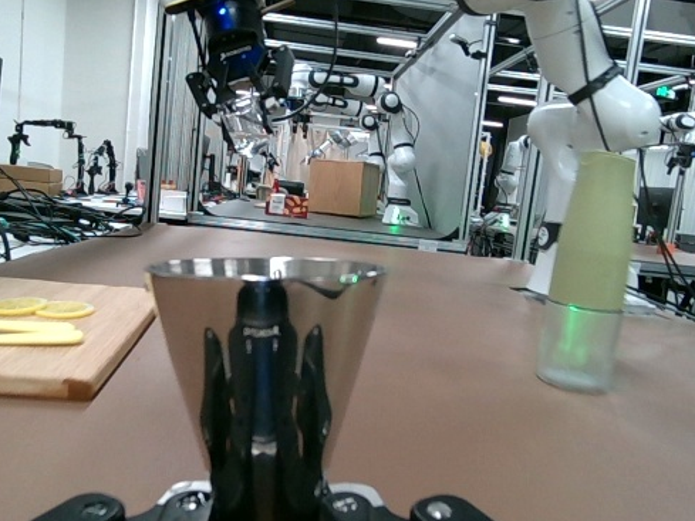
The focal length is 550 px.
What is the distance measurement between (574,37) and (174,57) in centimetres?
127.6

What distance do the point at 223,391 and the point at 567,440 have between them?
412 millimetres

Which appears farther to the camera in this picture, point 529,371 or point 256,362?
point 529,371

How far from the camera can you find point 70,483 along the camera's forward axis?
11.40 inches

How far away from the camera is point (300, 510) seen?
93 millimetres

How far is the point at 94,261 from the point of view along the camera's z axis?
940mm

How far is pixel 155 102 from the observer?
1627mm

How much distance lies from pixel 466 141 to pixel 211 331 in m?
2.523

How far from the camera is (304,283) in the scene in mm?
83

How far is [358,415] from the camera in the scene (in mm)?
430

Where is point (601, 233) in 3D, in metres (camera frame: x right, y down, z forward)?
(0.239, -0.026, 0.531)

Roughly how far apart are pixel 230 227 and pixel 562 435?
1.852 m

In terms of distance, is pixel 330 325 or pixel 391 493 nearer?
pixel 330 325

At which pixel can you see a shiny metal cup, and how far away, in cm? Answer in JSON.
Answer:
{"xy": [265, 362], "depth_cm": 8.2}

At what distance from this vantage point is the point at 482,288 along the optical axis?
1.139 metres

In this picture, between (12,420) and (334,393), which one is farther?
(12,420)

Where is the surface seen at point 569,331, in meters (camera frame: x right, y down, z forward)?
(0.216, 0.069, 0.551)

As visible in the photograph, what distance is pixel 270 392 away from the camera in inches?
3.30
